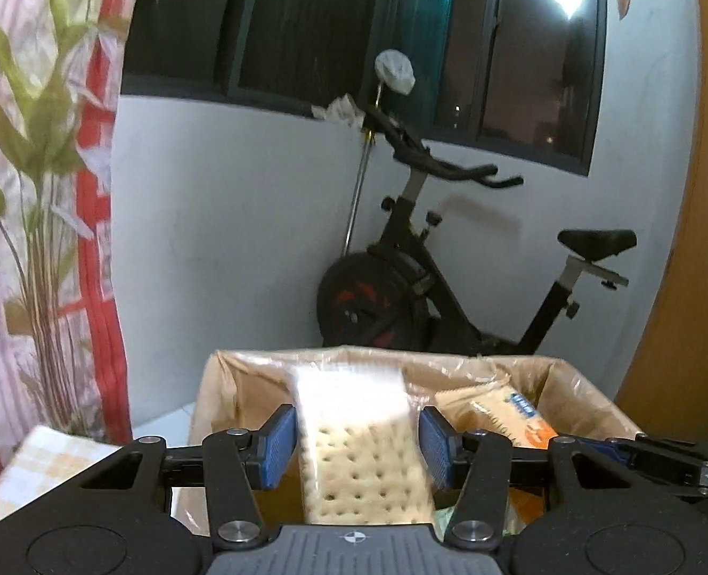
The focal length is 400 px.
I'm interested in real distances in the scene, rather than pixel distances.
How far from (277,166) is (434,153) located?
24.01 inches

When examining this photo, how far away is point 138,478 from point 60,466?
44.5cm

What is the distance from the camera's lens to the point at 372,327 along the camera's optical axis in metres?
1.399

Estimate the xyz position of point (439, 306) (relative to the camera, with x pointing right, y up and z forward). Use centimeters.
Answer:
(27.5, -5.9, 127.0)

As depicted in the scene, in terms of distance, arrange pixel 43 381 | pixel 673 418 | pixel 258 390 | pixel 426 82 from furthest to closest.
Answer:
pixel 426 82, pixel 673 418, pixel 43 381, pixel 258 390

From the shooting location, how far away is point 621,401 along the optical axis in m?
0.702

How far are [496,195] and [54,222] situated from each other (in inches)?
51.85

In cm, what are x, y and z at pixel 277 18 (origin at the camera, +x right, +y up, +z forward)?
(-27.3, 98.9, 119.4)

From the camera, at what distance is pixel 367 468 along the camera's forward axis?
125mm

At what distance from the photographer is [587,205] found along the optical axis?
3.756 ft

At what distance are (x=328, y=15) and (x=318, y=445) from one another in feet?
5.630

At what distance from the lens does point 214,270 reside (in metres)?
1.194

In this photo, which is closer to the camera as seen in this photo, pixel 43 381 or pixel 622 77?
pixel 43 381

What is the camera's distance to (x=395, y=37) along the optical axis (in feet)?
5.150

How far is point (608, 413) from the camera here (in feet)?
0.814

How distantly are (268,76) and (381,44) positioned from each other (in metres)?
0.626

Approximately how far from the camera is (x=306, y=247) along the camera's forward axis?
1.513m

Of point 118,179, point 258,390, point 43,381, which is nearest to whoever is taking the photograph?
point 258,390

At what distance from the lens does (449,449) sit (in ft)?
0.336

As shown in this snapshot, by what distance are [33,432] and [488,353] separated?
1064 millimetres

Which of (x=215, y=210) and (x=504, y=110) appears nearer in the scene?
(x=215, y=210)

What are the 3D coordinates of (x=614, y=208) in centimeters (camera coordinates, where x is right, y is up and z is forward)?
(84.9, 27.7, 108.6)

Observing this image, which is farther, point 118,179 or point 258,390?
point 118,179
